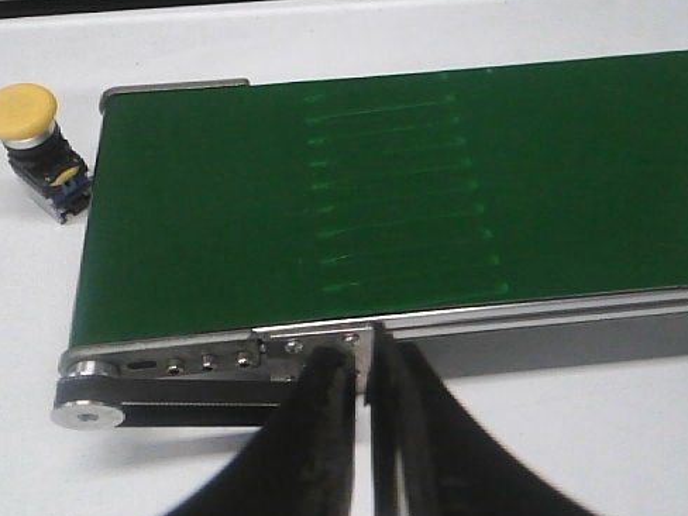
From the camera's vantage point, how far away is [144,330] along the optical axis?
0.296m

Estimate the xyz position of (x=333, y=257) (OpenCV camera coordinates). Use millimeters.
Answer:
(-5, 0, 316)

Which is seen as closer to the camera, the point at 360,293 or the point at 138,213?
the point at 360,293

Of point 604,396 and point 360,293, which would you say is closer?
point 360,293

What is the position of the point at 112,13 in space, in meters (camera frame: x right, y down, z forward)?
(-0.174, -0.184, 0.520)

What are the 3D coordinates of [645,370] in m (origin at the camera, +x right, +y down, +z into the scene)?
(0.153, 0.057, 0.353)

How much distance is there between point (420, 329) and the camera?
30.6 centimetres

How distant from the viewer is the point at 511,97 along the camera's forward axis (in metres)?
0.369

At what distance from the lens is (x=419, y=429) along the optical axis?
0.088 metres

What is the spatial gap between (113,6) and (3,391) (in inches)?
12.07

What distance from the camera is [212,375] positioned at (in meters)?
0.304

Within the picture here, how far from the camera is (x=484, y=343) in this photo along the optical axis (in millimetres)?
324

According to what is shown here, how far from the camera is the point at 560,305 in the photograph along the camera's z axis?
0.303m

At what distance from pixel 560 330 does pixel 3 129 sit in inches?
11.49

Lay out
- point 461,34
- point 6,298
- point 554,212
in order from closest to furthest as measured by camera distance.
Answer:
point 554,212, point 6,298, point 461,34

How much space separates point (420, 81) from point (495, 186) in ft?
0.269

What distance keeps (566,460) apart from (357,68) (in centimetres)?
29.2

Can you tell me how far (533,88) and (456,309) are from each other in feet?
0.480

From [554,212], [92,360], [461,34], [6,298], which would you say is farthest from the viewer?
[461,34]

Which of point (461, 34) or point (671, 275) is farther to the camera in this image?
point (461, 34)

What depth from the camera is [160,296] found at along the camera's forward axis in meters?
0.305

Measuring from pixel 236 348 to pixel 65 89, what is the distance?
0.278 m

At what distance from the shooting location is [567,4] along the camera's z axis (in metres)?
0.519
